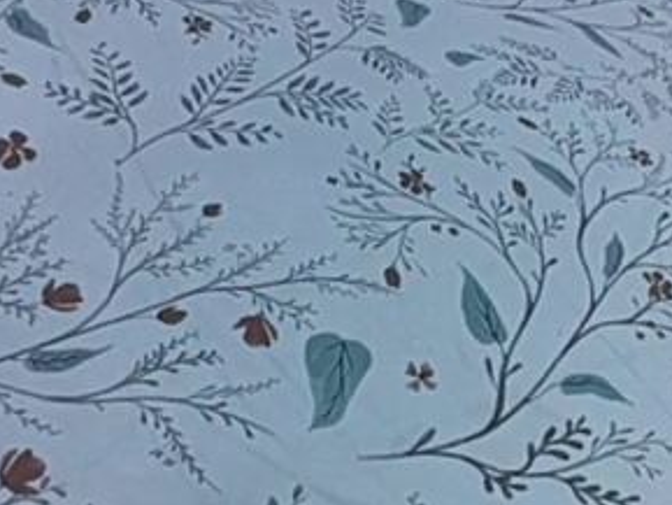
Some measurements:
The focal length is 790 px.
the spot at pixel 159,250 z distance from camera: 232 millimeters
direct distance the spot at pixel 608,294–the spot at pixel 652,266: 36 millimeters
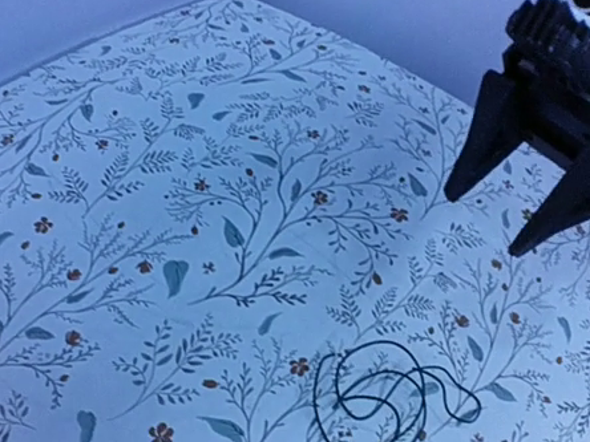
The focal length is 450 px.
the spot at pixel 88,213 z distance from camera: 353 millimeters
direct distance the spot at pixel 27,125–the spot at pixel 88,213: 153 millimeters
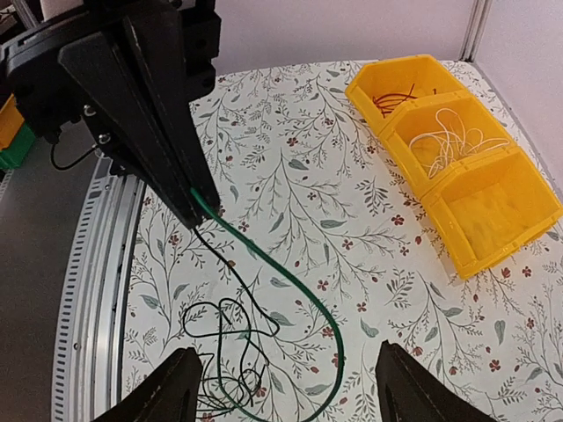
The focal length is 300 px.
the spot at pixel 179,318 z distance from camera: 348 millimeters
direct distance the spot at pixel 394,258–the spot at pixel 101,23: 371 millimeters
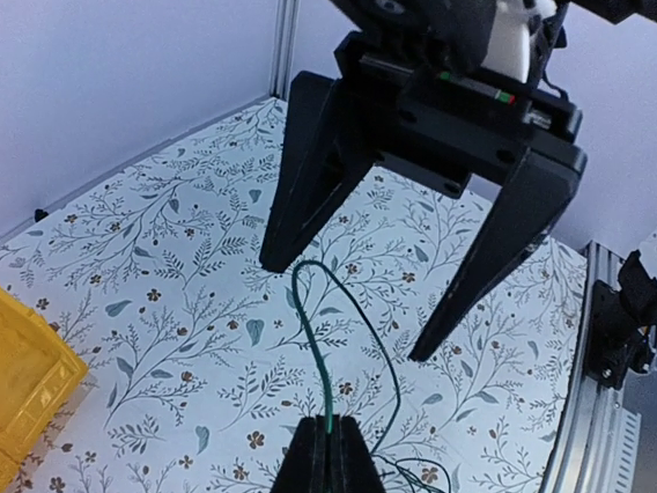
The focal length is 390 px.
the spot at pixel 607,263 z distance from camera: 598 millimeters
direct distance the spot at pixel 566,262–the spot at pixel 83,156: 794 millimeters
